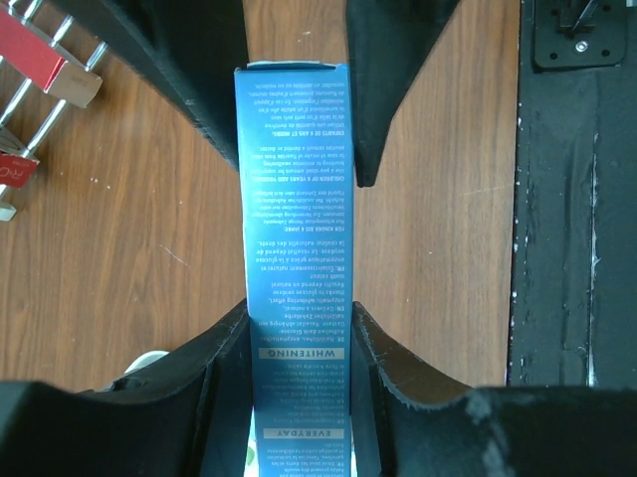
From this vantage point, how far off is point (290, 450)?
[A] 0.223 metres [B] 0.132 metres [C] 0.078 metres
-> B
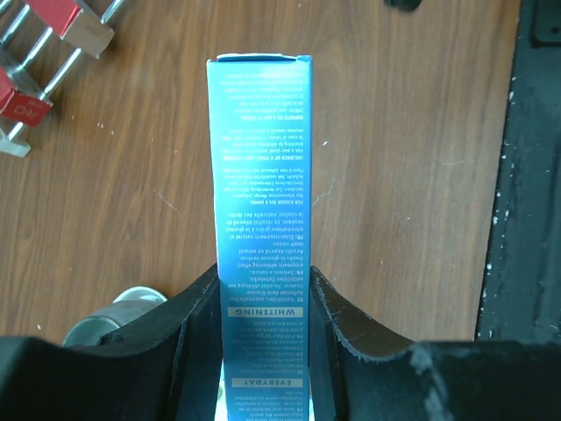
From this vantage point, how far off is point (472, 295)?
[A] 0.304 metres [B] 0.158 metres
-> A
